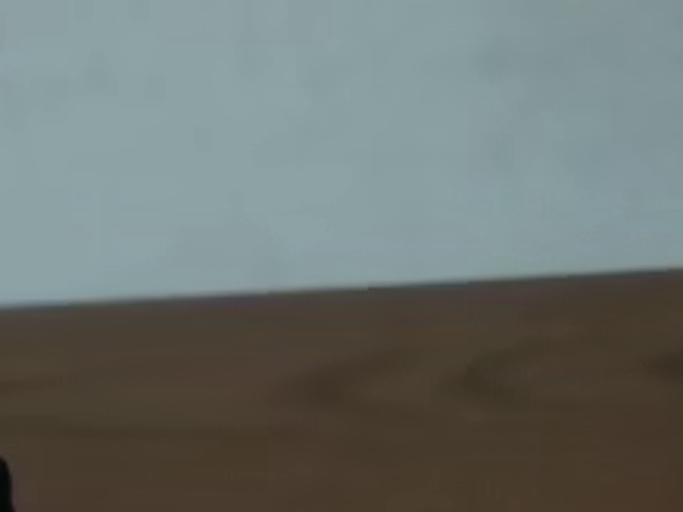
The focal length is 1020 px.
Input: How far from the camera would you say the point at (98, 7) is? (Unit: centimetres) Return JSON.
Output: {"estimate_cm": 56.5}
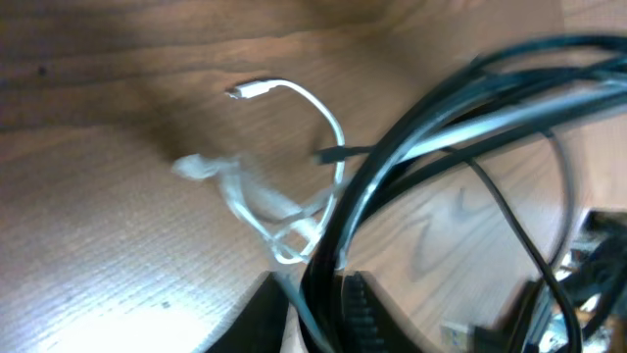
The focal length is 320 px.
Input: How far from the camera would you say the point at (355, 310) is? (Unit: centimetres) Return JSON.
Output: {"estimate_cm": 7.7}
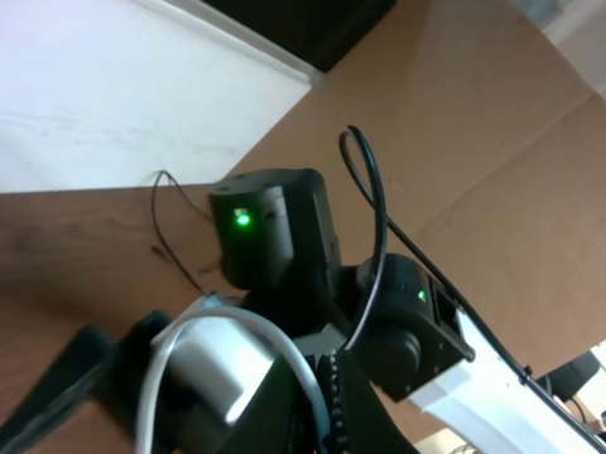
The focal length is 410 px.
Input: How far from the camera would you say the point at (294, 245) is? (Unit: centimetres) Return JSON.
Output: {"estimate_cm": 23.9}
